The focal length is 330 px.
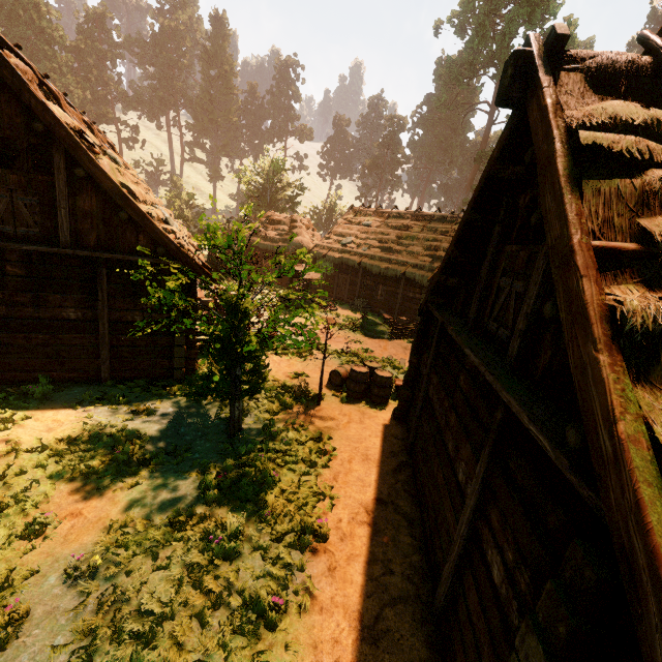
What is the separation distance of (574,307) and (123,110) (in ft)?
274

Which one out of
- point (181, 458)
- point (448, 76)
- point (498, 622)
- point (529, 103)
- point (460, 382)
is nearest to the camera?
point (498, 622)

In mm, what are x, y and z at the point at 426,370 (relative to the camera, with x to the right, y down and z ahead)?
(2326, 968, 8047)

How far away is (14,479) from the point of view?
5945 mm

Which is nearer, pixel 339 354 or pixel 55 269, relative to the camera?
pixel 55 269

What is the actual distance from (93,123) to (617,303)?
19494 mm

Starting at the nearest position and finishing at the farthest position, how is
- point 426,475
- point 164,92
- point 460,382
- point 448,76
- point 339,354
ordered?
point 460,382 < point 426,475 < point 339,354 < point 448,76 < point 164,92

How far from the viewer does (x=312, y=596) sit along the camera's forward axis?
16.0 feet

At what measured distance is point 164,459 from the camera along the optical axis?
712cm

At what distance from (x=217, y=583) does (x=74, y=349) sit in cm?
767

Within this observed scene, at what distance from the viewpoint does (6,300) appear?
8.27 m

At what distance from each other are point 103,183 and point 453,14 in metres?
65.1

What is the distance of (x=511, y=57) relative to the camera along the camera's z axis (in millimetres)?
4410

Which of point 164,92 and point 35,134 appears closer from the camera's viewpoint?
point 35,134

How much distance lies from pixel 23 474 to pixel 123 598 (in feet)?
11.3

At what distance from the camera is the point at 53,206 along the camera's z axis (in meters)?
8.33

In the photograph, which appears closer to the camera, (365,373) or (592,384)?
(592,384)

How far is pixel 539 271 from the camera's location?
4164 millimetres

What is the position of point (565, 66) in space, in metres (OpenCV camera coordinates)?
(2.99, -3.37, 4.22)

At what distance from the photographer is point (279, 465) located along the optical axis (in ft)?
24.3

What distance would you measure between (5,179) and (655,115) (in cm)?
1205

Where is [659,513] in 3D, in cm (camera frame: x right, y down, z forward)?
(173, 96, 175)

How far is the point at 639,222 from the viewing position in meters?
2.93
